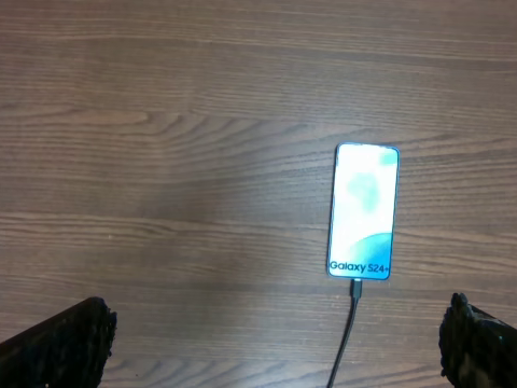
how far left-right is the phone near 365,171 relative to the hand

98 millimeters right

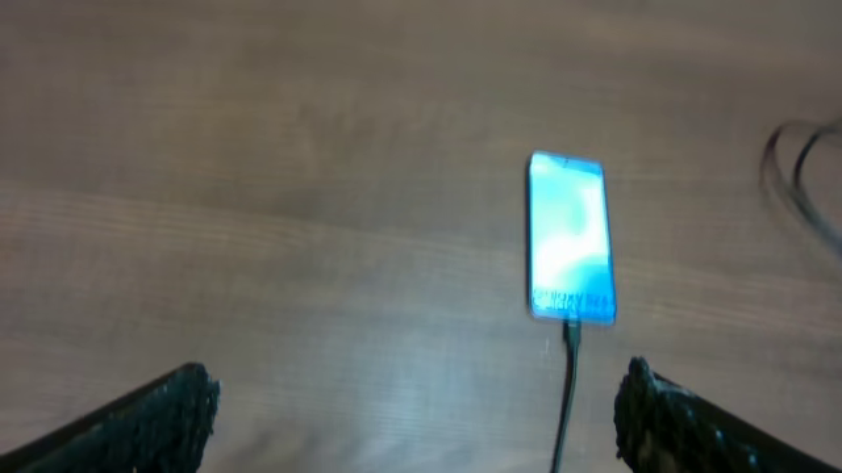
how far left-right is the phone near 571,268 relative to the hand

128 millimeters right

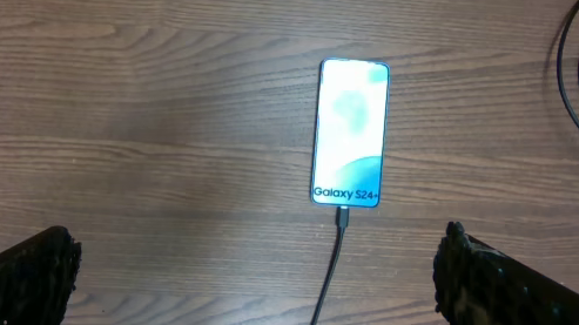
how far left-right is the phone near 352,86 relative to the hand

98 millimeters right

